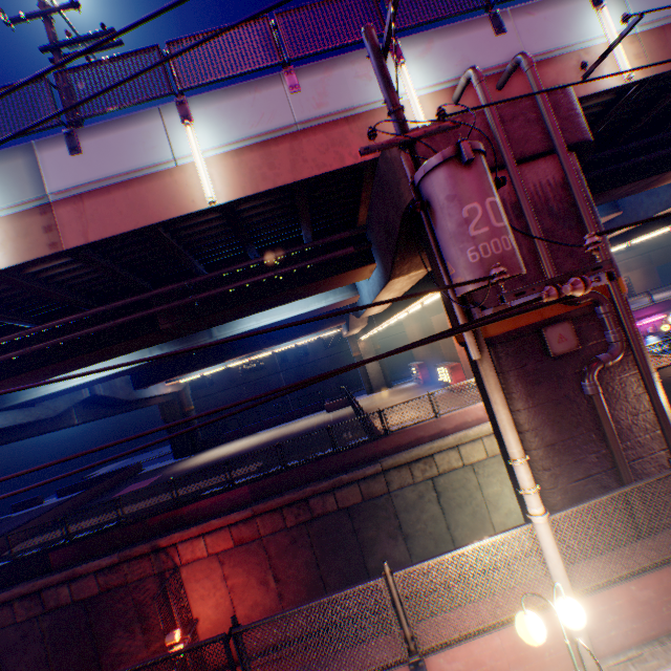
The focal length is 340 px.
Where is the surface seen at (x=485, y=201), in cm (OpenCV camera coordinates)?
(168, -150, 376)

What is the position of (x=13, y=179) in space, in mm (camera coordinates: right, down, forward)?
(-6989, -3375, 7273)

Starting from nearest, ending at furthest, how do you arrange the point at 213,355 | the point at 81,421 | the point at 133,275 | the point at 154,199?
the point at 154,199
the point at 133,275
the point at 81,421
the point at 213,355

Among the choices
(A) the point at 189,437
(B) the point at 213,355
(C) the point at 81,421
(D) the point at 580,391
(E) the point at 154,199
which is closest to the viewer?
(D) the point at 580,391

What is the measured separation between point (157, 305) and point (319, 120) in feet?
23.7

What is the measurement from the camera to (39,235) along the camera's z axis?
724 cm

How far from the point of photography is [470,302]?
468 cm

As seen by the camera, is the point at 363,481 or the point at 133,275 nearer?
the point at 133,275

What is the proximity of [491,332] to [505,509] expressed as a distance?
1271 centimetres

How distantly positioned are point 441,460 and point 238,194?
13.8 meters

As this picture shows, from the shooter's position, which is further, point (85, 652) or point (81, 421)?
point (81, 421)

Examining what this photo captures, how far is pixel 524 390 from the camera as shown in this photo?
260 inches

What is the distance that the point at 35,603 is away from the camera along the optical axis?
1442 cm

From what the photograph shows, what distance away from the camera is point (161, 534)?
14.9 m

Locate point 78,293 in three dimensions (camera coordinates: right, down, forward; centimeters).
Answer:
(-754, -124, 983)

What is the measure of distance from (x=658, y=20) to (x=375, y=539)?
62.6 feet

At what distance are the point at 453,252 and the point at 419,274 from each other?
6.80 m

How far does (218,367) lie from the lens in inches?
1270

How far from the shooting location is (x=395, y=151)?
691 cm

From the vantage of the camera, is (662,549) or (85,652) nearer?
(662,549)

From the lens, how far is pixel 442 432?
15664mm

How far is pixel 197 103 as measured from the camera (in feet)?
24.7

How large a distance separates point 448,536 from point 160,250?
53.2 feet
